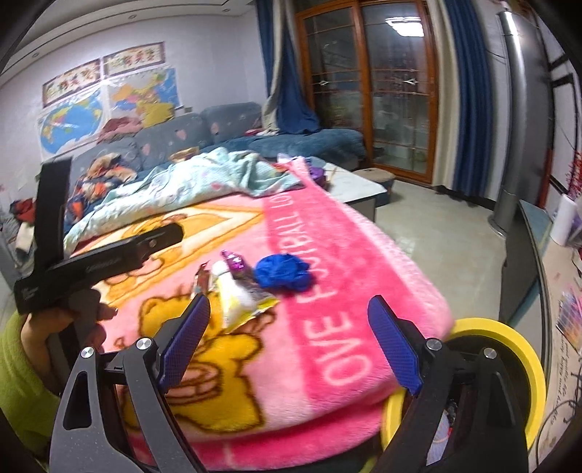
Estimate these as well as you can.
Prompt: What's the range from the camera to the spot at column 143, row 162? Answer in metres.
Response: Depth: 2.02 m.

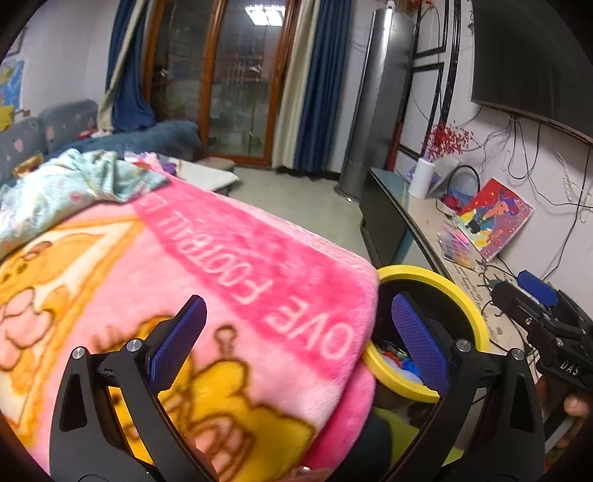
Prompt: What's the range from the camera to the spot at column 124, row 198? Answer in metres.
Response: Depth: 0.37 m.

